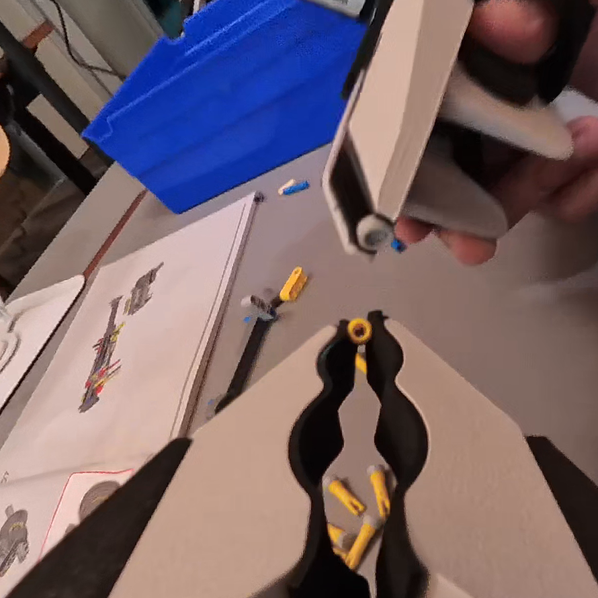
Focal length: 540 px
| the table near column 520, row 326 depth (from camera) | 23.2 centimetres. |
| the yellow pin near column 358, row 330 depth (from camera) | 13.2 centimetres. |
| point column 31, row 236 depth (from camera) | 392.0 centimetres. |
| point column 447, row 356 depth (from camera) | 24.4 centimetres. |
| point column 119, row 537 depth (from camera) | 7.6 centimetres. |
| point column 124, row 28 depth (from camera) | 572.1 centimetres. |
